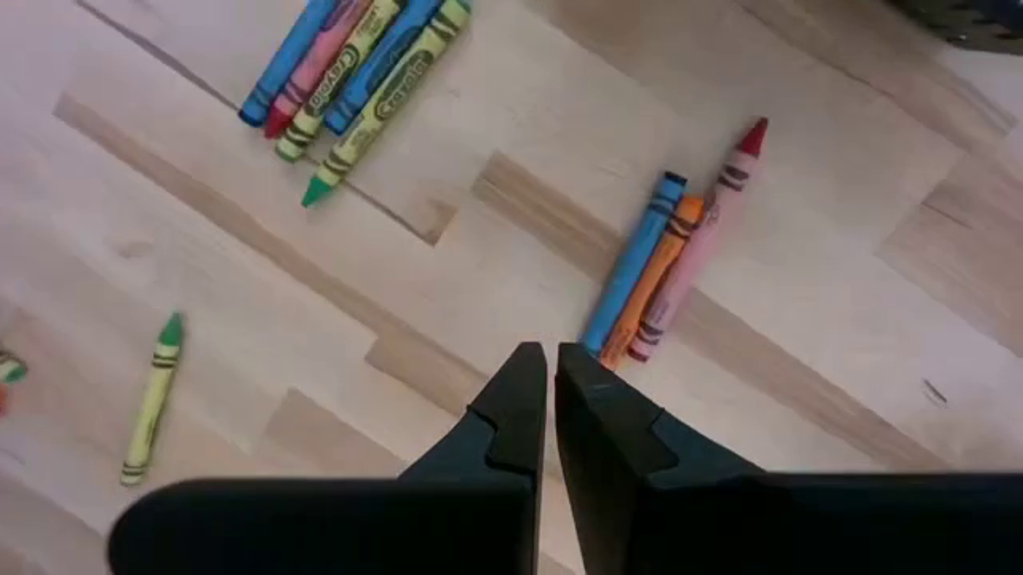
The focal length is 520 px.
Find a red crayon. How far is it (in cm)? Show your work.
Position in the image: (726, 198)
Opposite edges: (630, 354), (763, 139)
Size in pixels = sqrt((763 - 630)^2 + (354 - 139)^2) = 253 px
Real size ≈ 8.5 cm
Depth = focal length * real size / size in pixels = 520 * 8.5 / 253 = 17.5 cm
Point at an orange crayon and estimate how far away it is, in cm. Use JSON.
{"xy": [683, 222], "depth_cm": 17.5}
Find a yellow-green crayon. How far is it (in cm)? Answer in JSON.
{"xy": [168, 345], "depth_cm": 21.7}
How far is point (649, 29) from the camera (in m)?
0.17
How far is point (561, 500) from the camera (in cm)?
21.7
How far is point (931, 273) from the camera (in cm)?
17.4
